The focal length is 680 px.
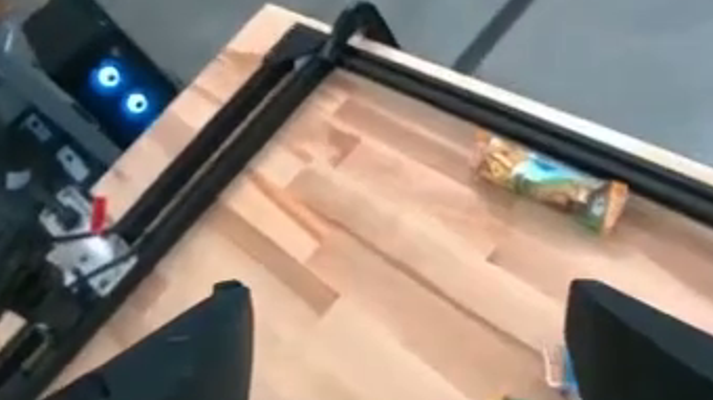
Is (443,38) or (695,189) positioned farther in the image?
(443,38)

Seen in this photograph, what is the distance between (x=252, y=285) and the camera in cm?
60.3

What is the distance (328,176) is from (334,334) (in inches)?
6.32

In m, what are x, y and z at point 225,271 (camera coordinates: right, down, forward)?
(-0.120, 0.065, 0.628)

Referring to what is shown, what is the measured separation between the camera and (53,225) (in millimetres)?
715

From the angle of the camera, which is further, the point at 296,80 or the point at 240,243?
the point at 296,80

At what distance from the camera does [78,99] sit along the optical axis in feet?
6.291

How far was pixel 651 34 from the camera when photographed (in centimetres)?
163.9

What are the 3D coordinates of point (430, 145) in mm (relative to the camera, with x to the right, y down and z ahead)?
(65, -48, 597)

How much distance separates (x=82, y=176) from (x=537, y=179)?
1646mm

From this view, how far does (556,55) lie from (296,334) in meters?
1.396

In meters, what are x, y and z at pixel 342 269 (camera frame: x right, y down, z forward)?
(-0.011, 0.057, 0.567)

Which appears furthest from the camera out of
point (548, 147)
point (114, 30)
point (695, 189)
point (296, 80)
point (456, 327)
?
point (114, 30)

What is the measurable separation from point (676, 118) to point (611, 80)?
19.7cm

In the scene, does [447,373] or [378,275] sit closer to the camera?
[447,373]

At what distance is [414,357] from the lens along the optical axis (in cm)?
49.3

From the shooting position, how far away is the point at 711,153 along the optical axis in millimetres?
1393

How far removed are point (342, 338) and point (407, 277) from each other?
0.069 metres

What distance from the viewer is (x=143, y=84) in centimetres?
201.5

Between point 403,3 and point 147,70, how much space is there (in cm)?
81.5

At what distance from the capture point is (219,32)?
2.591 meters

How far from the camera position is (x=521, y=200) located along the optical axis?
52.4 centimetres

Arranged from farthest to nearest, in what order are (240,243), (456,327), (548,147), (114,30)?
1. (114,30)
2. (240,243)
3. (548,147)
4. (456,327)
